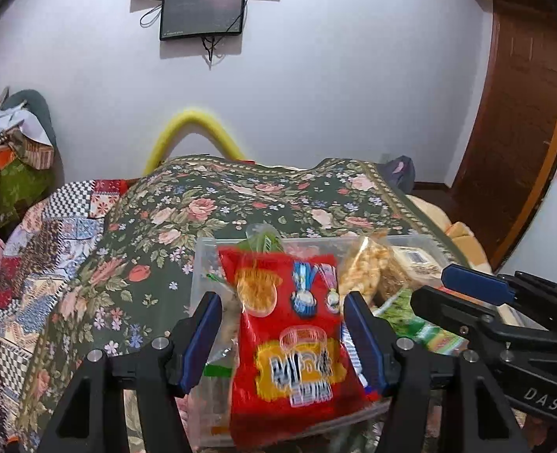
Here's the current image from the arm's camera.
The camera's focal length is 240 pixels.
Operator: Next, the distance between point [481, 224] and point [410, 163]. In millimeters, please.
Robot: 933 millimetres.
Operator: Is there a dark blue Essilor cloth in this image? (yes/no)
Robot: No.
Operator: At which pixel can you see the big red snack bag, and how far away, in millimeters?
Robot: [291, 333], 119 millimetres
